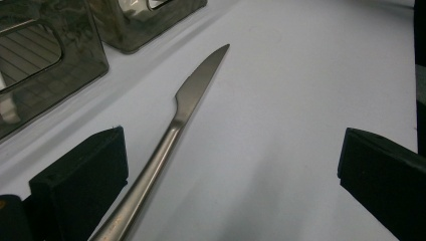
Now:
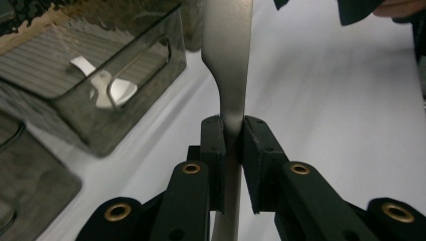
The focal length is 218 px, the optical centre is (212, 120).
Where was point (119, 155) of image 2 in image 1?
[142, 55]
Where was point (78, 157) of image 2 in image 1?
[105, 51]
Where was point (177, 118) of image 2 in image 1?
[195, 38]
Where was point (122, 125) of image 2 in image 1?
[148, 29]
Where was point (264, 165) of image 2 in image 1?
on the gripper
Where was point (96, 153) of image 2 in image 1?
[123, 49]
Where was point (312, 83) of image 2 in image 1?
[318, 32]
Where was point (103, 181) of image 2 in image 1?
[128, 70]
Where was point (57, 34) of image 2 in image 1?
out of view
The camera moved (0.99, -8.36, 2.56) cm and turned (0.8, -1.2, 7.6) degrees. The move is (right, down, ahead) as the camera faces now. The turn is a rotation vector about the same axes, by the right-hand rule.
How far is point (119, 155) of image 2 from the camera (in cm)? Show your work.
Same point in image 1: (142, 55)
Lens distortion: small
With the camera's turn undone = (142, 55) rotated by (-0.8, 1.2, -7.6) degrees = (140, 68)
Disparity in y = 68 − 155 = -87 px
Pixels from centre = 68 − 120 = -52 px
Depth = (focal length × move down − pixels from centre × move ahead) ÷ disparity = (218 × (-8.36) − (-52) × 2.56) ÷ (-87) = (-1822.48 − (-133.12)) ÷ (-87) = -1689.36 ÷ (-87) = 19.4 cm
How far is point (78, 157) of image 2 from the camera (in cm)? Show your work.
Same point in image 1: (105, 51)
Lens distortion: small
With the camera's turn undone = (105, 51) rotated by (-0.8, 1.2, -7.6) degrees = (103, 69)
Disparity in y = 69 − 157 = -88 px
Pixels from centre = 69 − 120 = -51 px
Depth = (focal length × move down − pixels from centre × move ahead) ÷ disparity = (218 × (-8.36) − (-51) × 2.56) ÷ (-88) = (-1822.48 − (-130.56)) ÷ (-88) = -1691.92 ÷ (-88) = 19.2 cm
